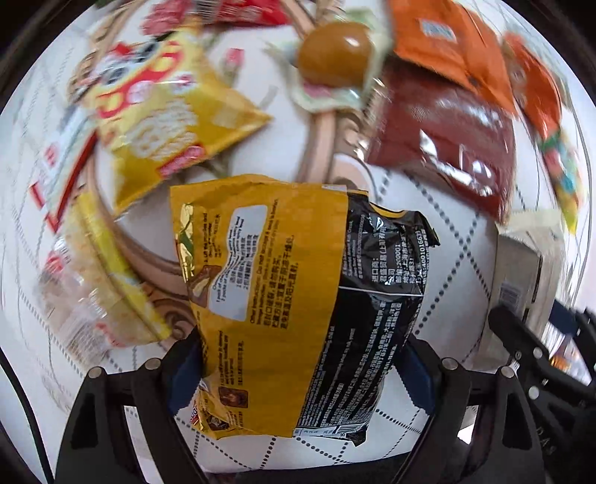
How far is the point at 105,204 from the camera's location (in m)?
0.106

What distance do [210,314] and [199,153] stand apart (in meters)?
0.083

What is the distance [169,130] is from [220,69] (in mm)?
46

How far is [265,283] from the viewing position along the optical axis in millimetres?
68

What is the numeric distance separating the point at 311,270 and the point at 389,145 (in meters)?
0.084

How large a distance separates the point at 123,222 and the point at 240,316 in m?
0.107

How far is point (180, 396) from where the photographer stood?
0.203ft

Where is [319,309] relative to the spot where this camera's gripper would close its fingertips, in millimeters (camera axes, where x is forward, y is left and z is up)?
(-63, -7, 18)

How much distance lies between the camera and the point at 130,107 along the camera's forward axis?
92mm

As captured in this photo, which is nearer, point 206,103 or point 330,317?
point 330,317

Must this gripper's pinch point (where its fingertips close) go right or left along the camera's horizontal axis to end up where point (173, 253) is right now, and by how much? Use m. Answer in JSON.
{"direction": "left", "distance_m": 0.070}

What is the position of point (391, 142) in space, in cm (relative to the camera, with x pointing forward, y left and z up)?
(10.4, -4.9, 5.8)

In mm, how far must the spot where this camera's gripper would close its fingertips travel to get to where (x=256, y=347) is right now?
61

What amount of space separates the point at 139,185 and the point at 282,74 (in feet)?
0.333

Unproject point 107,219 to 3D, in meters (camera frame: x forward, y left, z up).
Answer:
(0.108, 0.124, 0.021)

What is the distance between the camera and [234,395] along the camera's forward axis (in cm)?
7.7

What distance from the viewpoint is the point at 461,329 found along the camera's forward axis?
13.1 centimetres

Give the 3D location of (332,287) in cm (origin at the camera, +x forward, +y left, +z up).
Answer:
(6.7, -1.0, -1.0)

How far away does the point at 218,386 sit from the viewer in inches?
3.00

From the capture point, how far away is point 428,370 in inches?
2.53

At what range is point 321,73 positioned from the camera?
9.5cm

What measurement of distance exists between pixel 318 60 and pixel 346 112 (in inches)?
1.41

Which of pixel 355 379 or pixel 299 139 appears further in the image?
pixel 299 139

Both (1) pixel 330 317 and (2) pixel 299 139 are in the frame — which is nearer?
(1) pixel 330 317
